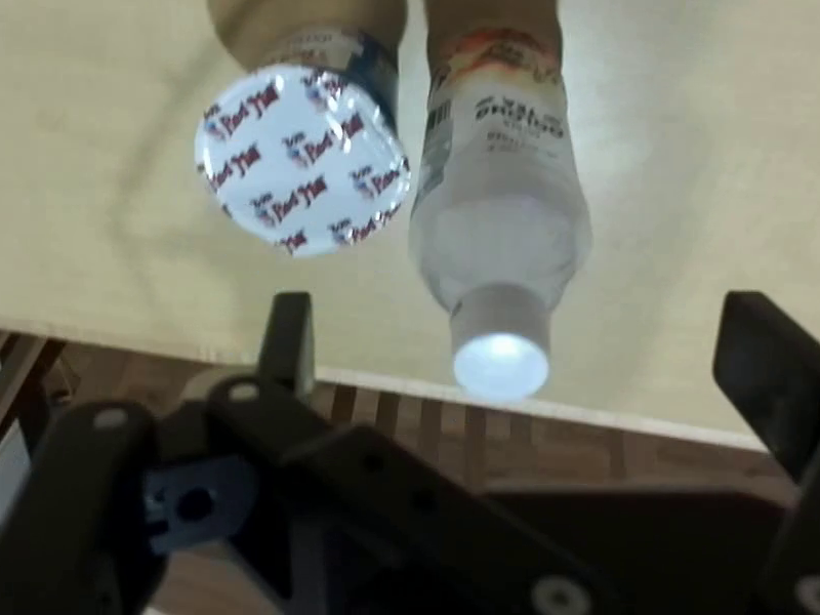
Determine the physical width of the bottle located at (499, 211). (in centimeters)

6.2 cm

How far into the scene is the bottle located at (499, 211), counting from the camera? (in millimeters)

250 mm

